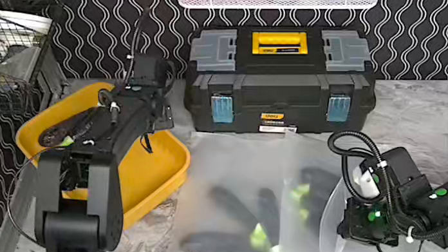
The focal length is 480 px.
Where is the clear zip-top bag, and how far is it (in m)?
(227, 218), 0.975 m
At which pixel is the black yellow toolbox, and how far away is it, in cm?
(263, 82), 99.9 cm
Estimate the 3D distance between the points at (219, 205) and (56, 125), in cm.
42.4
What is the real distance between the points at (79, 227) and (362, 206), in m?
0.442
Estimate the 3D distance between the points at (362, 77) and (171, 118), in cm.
40.5
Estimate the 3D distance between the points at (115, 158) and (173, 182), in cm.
37.2
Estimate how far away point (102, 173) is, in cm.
58.2
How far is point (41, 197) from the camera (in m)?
0.585
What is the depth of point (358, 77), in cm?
99.6
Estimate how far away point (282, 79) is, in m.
1.000
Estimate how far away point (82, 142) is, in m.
0.628
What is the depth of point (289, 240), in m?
0.937
